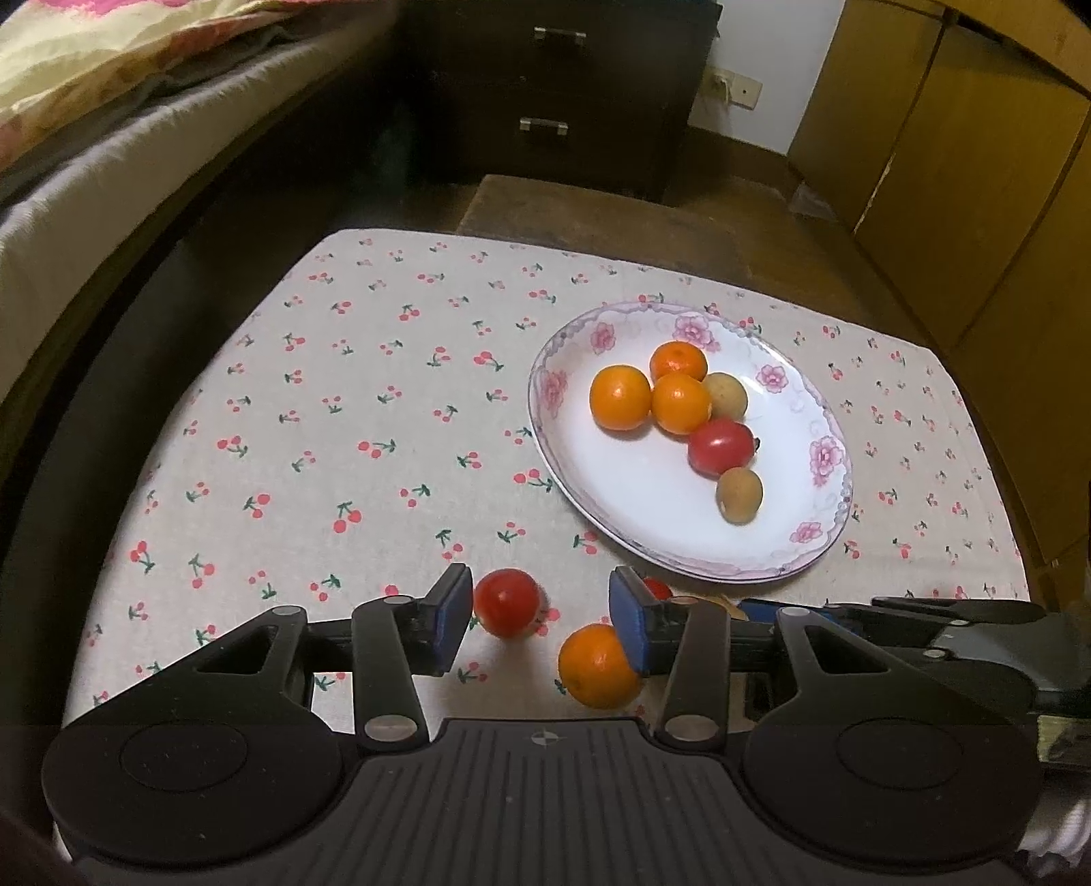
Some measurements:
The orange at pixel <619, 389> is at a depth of 262 millimeters.
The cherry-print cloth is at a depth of 253 millimeters.
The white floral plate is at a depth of 264 millimeters.
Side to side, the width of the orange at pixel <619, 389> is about 33 millimeters.
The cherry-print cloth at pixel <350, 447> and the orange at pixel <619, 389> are 144 millimeters apart.
